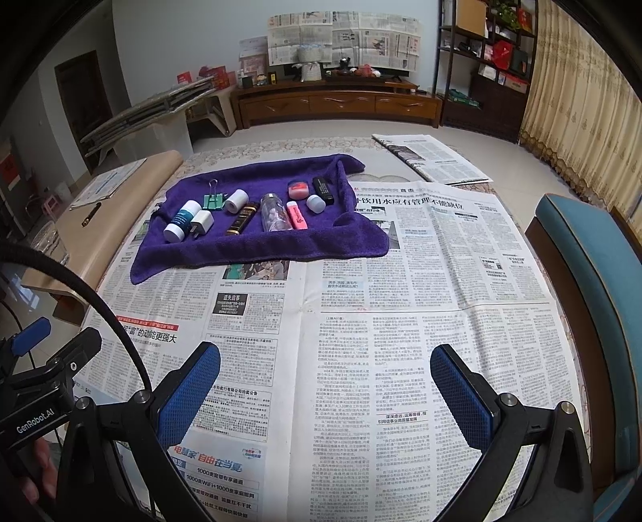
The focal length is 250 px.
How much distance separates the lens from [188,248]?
301mm

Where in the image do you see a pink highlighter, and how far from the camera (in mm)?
(295, 214), 354 mm

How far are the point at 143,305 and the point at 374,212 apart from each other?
378 mm

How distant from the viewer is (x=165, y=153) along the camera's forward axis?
0.534 metres

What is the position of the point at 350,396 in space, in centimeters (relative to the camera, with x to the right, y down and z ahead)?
(2.4, 11.6, 21.5)

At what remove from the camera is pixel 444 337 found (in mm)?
246

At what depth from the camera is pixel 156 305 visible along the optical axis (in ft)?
0.928

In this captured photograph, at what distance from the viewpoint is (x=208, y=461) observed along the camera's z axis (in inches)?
6.68

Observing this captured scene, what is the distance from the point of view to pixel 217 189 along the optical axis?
1.425 feet

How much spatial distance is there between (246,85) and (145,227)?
197.2 cm

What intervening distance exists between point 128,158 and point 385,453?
2.001 m

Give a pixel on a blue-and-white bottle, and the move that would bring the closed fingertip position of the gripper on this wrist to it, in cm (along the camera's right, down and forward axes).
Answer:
(183, 221), offset (-22.6, -12.0, 20.9)

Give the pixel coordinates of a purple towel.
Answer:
(249,245)

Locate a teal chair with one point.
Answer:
(593, 304)

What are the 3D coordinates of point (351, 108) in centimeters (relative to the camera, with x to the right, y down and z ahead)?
(21.6, -140.1, 174.1)

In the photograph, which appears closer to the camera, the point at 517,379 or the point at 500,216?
the point at 517,379

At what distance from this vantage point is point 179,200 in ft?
1.320

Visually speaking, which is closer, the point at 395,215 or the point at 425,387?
the point at 425,387

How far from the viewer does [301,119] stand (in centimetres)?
184.4

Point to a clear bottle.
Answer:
[273, 212]

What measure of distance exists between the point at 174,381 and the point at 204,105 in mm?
2339

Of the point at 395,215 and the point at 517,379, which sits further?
the point at 395,215
